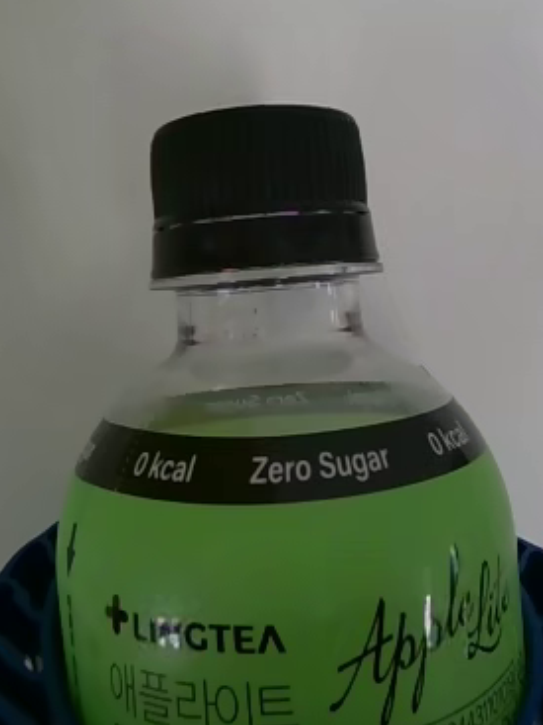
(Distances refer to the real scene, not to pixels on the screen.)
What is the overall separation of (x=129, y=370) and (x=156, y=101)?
0.06 metres

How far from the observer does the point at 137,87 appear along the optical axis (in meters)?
0.16

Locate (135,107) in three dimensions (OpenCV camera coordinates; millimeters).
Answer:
(-29, -53, 158)

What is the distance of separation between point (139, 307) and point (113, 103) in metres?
0.04

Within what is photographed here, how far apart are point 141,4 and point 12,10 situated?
2.6 cm

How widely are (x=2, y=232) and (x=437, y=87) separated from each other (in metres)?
0.10

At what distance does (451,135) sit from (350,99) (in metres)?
0.03

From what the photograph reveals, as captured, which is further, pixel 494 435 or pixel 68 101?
pixel 494 435

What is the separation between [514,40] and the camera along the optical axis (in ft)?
0.59

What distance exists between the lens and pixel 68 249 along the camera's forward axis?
15.6 cm

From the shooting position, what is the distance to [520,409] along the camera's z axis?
182 mm

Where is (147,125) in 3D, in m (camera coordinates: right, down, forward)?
(-0.026, -0.050, 0.159)

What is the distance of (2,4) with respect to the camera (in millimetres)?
151

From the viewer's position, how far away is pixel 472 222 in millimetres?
178

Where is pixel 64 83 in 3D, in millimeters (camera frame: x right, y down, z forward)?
(-43, -57, 155)

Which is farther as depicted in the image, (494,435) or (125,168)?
(494,435)

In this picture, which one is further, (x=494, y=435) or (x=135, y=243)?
(x=494, y=435)

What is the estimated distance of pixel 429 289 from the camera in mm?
176

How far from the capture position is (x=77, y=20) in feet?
0.51

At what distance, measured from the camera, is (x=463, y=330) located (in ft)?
0.58

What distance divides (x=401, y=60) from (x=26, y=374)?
10.8 centimetres
